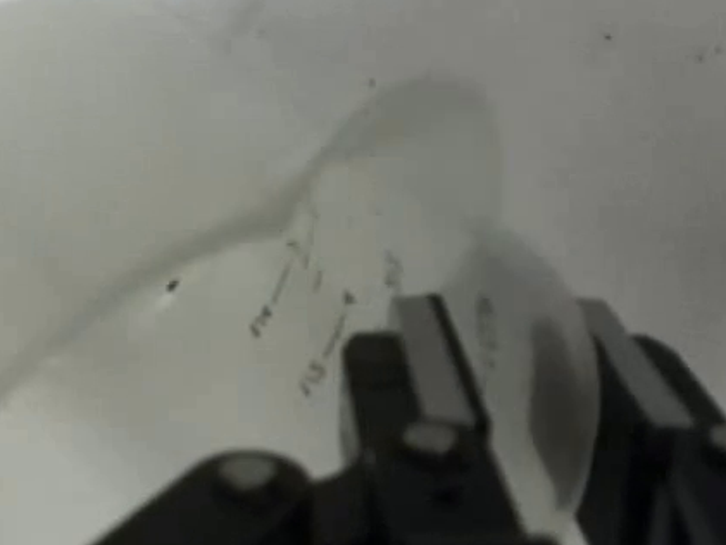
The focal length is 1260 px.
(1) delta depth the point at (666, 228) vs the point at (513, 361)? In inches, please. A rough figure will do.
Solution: Around 2 inches deeper.
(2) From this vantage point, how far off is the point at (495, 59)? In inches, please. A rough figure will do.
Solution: Roughly 8 inches.
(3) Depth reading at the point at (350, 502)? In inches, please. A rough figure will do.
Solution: Somewhere near 5 inches.
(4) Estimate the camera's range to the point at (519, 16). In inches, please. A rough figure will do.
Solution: It's 8 inches away.
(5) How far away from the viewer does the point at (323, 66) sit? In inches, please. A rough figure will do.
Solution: 8 inches from the camera.
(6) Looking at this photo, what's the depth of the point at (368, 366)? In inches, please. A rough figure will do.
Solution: Maybe 6 inches.
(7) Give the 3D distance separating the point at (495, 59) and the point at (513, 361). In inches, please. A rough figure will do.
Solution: Just about 2 inches.
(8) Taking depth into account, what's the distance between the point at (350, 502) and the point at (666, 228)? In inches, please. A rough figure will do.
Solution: 4 inches or so.
